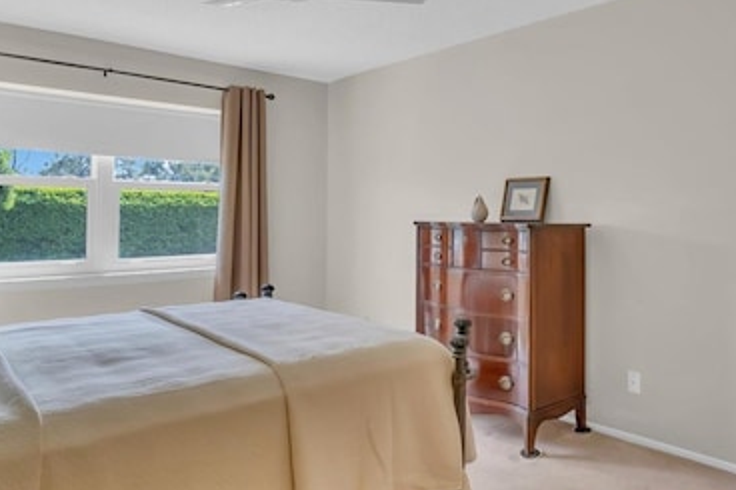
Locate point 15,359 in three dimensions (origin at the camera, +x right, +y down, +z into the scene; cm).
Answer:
(-116, 38, 225)

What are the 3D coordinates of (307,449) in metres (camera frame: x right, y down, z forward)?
(-0.16, 0.60, 1.82)

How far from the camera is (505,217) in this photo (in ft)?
12.1

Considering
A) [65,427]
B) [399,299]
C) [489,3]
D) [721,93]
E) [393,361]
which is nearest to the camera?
[65,427]

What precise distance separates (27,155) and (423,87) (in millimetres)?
2778

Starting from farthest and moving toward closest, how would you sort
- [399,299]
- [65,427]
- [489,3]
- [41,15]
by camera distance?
[399,299]
[41,15]
[489,3]
[65,427]

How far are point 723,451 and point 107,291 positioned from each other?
4119 millimetres

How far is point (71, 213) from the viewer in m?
4.61

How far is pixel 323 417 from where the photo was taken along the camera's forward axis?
1.87 m

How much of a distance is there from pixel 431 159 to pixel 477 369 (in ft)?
5.86

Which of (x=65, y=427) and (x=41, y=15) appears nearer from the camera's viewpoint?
(x=65, y=427)

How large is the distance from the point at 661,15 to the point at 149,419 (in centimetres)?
293

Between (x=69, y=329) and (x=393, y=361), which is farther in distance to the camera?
(x=69, y=329)

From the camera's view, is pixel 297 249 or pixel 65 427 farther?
pixel 297 249

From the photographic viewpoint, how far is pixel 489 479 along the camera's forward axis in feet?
8.92

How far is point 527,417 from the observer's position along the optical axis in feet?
9.70

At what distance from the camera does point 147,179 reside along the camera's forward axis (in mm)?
4872

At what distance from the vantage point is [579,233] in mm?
3179

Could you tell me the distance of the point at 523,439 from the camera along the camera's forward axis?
3.16 m

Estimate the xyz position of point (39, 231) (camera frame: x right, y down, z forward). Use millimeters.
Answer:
(-2206, -115, 4496)

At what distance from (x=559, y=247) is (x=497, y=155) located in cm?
100

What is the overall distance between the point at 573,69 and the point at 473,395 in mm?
2000

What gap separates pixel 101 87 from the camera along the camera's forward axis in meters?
4.49
